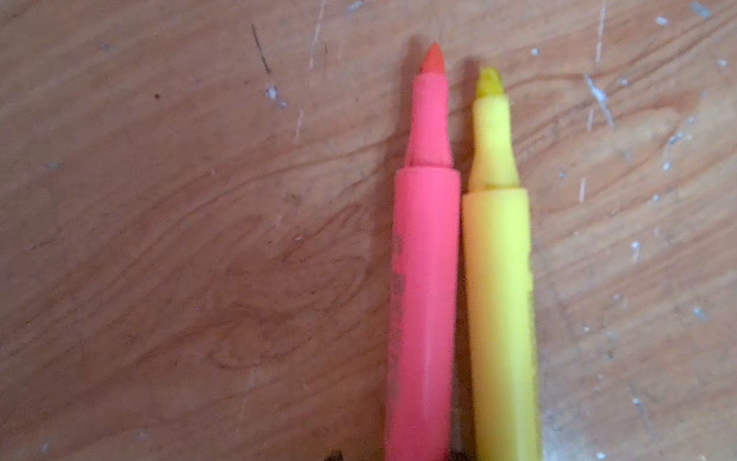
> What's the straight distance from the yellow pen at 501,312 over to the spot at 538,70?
0.056m
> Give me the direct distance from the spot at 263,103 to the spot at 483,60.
0.055m
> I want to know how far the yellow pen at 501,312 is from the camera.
0.084m
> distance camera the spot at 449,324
0.087m
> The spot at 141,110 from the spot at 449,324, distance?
0.090m
